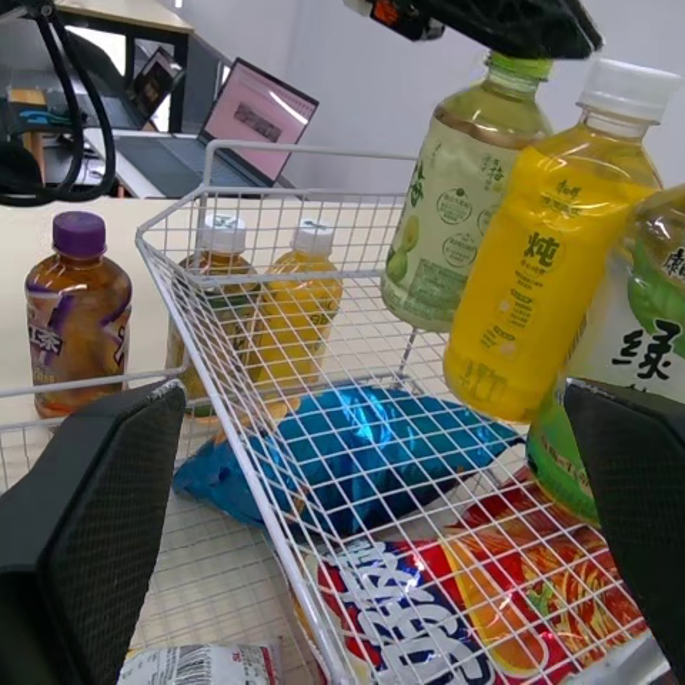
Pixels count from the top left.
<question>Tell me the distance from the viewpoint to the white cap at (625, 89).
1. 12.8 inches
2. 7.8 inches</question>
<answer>2</answer>
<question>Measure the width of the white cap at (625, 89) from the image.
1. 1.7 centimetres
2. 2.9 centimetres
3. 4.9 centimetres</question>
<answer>1</answer>
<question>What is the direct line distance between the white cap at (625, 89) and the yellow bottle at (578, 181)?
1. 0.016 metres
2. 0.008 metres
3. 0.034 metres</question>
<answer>3</answer>
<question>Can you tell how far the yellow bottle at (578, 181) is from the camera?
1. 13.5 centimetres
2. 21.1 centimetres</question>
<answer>2</answer>
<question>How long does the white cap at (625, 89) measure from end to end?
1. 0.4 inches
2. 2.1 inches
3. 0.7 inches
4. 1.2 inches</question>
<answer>4</answer>
